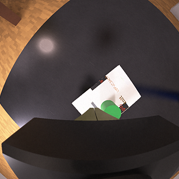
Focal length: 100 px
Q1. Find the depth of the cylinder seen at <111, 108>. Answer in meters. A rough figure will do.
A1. approx. 0.23 m

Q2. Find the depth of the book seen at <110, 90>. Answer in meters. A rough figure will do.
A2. approx. 0.29 m

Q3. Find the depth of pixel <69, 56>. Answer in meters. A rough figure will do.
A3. approx. 0.29 m

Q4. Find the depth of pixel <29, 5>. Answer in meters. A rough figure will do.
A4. approx. 0.92 m

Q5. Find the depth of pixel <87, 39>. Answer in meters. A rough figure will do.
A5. approx. 0.28 m

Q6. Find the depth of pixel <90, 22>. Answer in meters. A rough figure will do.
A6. approx. 0.28 m

